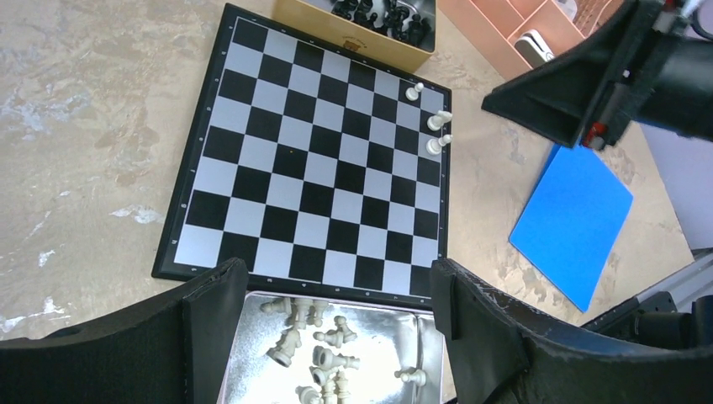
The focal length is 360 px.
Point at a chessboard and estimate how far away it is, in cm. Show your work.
Position in the image: (310, 193)
Opposite edges: (187, 139), (446, 209)
Apparent size = √((446 − 187)² + (209 − 139)²) = 268 px
Physical size ≈ 27.8 cm
Distance from the camera = focal length × physical size ÷ apparent size = 360 × 27.8 ÷ 268 = 37.3 cm
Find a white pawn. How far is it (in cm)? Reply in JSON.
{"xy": [412, 93], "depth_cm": 43.3}
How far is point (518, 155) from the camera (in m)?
0.516
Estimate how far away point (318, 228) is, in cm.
35.0
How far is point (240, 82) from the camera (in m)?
0.353
